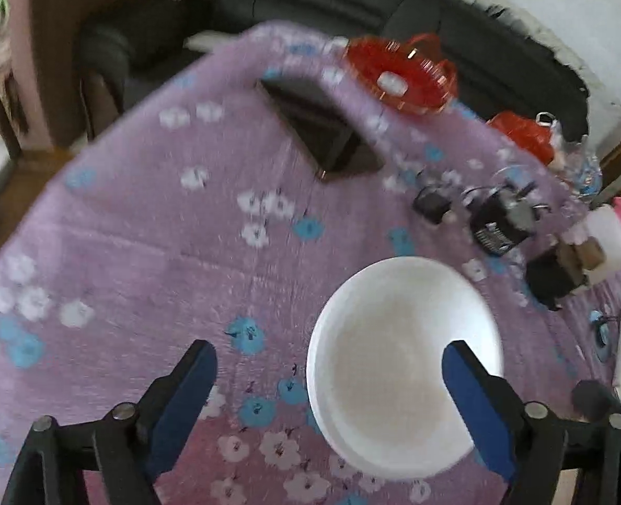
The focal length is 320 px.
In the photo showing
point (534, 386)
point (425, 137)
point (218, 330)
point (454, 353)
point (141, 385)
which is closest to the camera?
point (454, 353)

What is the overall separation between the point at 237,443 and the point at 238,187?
7.27 inches

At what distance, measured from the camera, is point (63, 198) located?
0.189 meters

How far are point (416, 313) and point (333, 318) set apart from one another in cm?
6.7

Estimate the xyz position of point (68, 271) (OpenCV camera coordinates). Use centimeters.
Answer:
(-16.1, 1.2, 16.8)

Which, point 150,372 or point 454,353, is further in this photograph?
point 150,372

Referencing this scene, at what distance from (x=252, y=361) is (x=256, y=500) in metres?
0.090

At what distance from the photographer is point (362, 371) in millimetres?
197

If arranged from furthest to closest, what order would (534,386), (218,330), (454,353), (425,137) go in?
(425,137)
(534,386)
(218,330)
(454,353)

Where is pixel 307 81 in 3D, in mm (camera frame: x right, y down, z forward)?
(-6, -202, 343)

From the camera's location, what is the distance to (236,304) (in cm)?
20.4

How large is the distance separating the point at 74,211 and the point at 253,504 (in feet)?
0.752

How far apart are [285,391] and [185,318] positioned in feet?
0.254

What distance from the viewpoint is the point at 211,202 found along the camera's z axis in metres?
0.232

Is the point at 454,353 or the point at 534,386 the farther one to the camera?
the point at 534,386

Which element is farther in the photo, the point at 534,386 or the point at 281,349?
the point at 534,386

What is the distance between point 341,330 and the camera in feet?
0.558

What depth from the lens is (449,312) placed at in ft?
0.641

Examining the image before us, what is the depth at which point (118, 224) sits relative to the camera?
0.197m

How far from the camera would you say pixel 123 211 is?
0.202 m

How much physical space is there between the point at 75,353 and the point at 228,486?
121 mm

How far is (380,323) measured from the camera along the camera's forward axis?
0.200 metres

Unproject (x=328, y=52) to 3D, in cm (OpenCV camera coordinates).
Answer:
(2.1, -28.7, 39.5)
